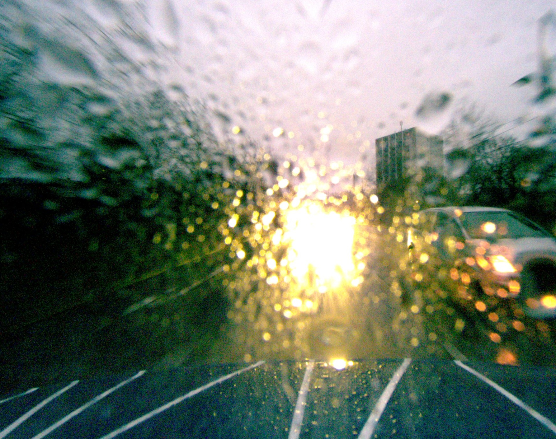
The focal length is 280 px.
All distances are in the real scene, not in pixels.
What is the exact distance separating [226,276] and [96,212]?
9269 mm

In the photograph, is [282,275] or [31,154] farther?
[31,154]

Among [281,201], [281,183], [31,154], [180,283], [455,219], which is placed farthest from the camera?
[281,183]

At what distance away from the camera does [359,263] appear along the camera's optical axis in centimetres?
919

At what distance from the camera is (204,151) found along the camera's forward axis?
2008 centimetres

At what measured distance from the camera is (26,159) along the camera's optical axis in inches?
515

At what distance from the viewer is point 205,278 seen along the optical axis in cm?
829

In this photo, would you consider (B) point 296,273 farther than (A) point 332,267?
No

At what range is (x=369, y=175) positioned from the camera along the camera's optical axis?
3234 centimetres

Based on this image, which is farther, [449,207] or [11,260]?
[449,207]

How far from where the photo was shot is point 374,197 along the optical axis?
238 ft

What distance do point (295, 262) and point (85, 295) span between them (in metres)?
5.69

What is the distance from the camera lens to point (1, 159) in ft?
41.4

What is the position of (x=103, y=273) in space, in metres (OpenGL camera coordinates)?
(-5.02, -1.56, -9.02)

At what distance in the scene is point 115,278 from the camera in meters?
8.18

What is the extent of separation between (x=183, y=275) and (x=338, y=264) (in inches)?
190

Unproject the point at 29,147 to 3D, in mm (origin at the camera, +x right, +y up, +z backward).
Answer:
(-9969, 2956, -12894)

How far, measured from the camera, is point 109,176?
14.1 meters

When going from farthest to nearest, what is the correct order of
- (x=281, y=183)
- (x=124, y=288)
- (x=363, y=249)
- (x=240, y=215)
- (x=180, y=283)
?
(x=281, y=183) → (x=240, y=215) → (x=363, y=249) → (x=180, y=283) → (x=124, y=288)

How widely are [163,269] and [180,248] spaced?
4820 mm

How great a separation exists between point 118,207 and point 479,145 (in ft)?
64.8

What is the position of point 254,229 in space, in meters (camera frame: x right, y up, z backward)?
(-2.13, -0.96, -27.66)

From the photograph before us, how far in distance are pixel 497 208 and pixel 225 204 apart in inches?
1830
